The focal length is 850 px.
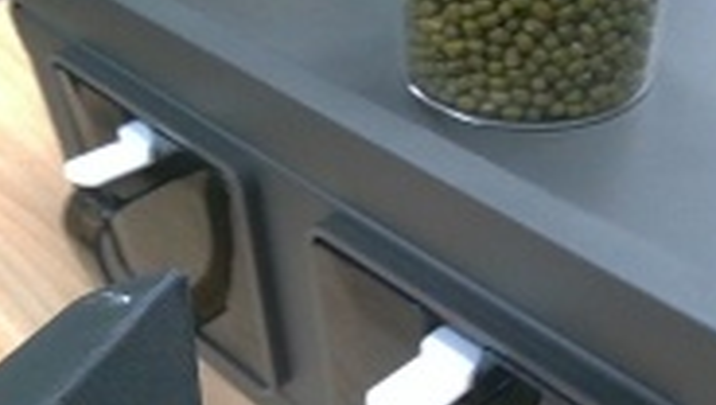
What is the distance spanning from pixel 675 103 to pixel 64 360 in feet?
0.54

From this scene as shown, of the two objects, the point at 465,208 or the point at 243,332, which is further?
the point at 243,332

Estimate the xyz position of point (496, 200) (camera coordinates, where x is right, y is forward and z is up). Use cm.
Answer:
(2.4, 14.3, 0.0)

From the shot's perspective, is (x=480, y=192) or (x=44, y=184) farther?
(x=44, y=184)

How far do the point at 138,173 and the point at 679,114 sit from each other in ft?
0.44

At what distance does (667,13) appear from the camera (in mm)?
235

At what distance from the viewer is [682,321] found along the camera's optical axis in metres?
0.12

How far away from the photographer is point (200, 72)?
199 millimetres

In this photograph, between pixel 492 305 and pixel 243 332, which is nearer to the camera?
pixel 492 305

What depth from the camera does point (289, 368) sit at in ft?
0.78

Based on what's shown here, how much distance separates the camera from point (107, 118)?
0.24 meters

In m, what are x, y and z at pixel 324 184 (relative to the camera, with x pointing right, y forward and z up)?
(-0.006, 0.182, 0.003)

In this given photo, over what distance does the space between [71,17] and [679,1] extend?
169 mm

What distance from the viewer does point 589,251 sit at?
13.2 centimetres

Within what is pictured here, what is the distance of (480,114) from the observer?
196 millimetres

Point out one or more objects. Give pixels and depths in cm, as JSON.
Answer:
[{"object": "white lever", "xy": [426, 379], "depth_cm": 15.6}]

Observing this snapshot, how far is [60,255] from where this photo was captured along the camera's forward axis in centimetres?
37.1

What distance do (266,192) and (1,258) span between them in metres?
0.21
